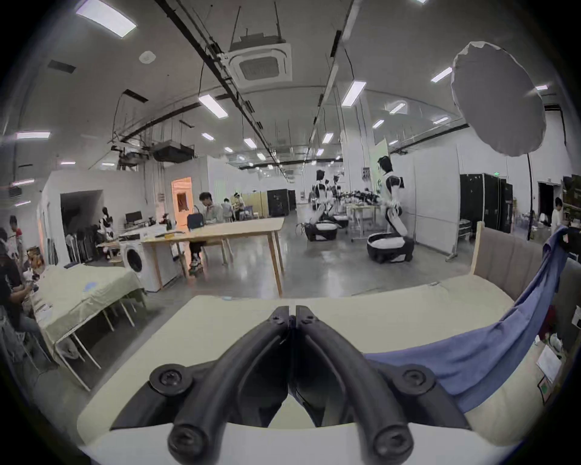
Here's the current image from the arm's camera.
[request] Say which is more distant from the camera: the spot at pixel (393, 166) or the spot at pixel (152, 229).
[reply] spot at pixel (393, 166)
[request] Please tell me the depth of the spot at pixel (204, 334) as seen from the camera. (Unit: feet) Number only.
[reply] 2.1
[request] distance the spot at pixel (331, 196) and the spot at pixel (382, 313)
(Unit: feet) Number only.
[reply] 10.0
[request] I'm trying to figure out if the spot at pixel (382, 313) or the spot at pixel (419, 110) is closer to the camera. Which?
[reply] spot at pixel (382, 313)
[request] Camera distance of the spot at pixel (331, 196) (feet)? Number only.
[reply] 11.5
